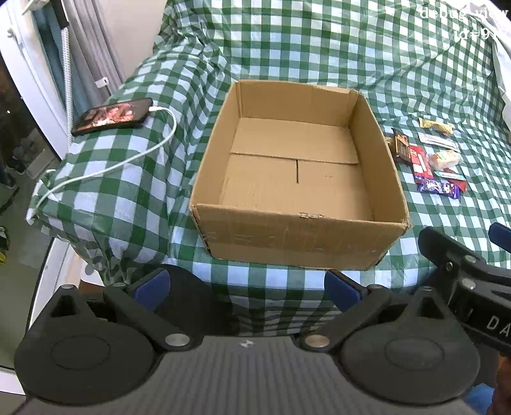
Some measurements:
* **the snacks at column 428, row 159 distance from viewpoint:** 47.1 cm.
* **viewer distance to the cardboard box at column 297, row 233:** 28.9 cm.
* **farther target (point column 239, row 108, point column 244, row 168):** Point column 239, row 108.
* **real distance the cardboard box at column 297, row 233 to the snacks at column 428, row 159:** 47.0 cm.
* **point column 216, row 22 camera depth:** 54.5 cm.
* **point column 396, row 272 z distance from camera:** 34.0 cm.
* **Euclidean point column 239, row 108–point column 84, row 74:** 62.6 cm.
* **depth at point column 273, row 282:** 36.2 cm.
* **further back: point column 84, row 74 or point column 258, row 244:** Point column 84, row 74.
